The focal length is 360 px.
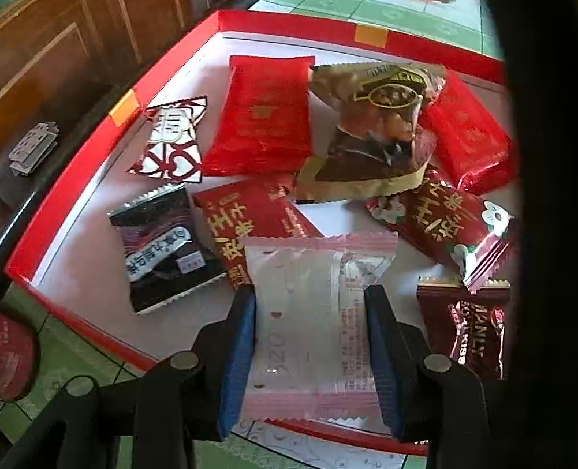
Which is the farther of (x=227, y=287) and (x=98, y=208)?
(x=98, y=208)

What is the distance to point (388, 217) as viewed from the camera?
174mm

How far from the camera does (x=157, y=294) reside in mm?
148

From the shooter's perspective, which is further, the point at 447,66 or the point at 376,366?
the point at 447,66

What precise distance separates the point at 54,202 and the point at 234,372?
153 millimetres

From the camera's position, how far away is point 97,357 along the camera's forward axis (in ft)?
0.506

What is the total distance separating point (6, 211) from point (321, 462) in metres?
0.783

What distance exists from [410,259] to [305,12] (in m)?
0.278

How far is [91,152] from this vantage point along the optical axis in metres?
0.186

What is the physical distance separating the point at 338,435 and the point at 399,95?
0.487 ft

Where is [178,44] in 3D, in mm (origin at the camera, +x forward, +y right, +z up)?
(233, -86, 142)

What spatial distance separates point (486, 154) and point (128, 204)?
0.204 metres

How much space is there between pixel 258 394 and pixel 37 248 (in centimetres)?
14.5

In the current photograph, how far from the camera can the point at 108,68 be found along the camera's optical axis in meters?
0.901

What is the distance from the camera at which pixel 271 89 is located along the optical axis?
0.689 feet

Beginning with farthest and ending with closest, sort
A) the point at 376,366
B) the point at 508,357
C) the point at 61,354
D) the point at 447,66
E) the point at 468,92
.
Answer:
the point at 447,66 > the point at 468,92 > the point at 61,354 > the point at 508,357 > the point at 376,366

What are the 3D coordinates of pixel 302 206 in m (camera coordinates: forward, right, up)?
(0.182, 0.007, 0.014)

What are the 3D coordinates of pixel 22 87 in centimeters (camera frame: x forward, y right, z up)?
(63.5, -66.2, 34.0)

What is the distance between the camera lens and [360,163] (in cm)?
16.6

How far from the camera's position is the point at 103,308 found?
161mm

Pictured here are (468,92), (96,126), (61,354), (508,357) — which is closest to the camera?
(508,357)

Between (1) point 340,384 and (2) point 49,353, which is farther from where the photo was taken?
(2) point 49,353

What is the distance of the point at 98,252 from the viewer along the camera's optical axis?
176 millimetres
